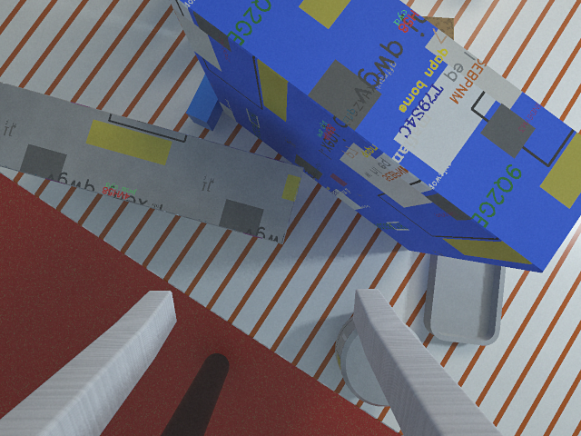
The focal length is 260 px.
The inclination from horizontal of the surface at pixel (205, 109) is 0°.
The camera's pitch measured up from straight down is 3°.
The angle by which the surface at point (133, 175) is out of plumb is 90°.
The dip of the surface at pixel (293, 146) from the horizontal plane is 90°.
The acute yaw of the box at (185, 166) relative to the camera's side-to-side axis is 15°.
